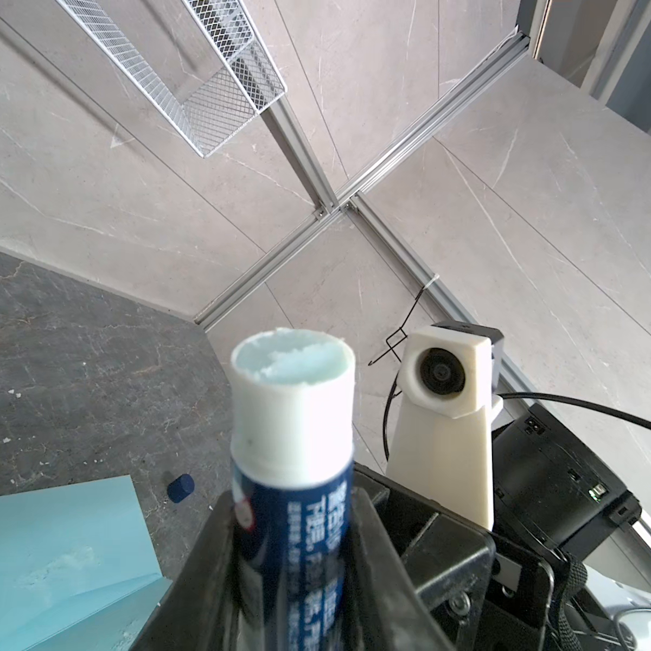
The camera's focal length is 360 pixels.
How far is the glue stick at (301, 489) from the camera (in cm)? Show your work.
Real size ≈ 2.2 cm
Edges: (232, 488), (349, 491)
Size in the image = √((349 - 232)² + (491 - 488)²) = 117 px
Distance = focal length × real size / size in the image = 360 × 2.2 / 117 = 6.8 cm
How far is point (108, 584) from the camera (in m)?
0.34
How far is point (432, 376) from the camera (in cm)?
16.3
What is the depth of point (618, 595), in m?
0.26
